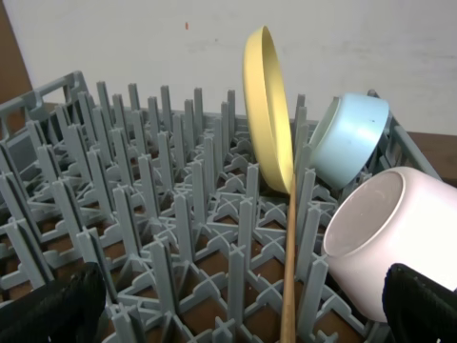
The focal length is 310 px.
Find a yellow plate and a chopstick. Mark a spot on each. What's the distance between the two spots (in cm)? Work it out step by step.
Yellow plate: at (262, 76), depth ~ 27.3 cm
Chopstick: at (289, 279), depth ~ 25.2 cm
Difference across the image ~ 17.3 cm
Depth difference = 27.3 - 25.2 = 2.1 cm
Straight-line distance = sqrt(difference across the image**2 + depth difference**2) = sqrt(17.3**2 + 2.1**2) = 17.4 cm
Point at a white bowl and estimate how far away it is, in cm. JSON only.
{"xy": [407, 220], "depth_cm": 19.5}
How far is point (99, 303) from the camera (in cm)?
9.3
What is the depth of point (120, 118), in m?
0.498
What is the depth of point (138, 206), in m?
0.365
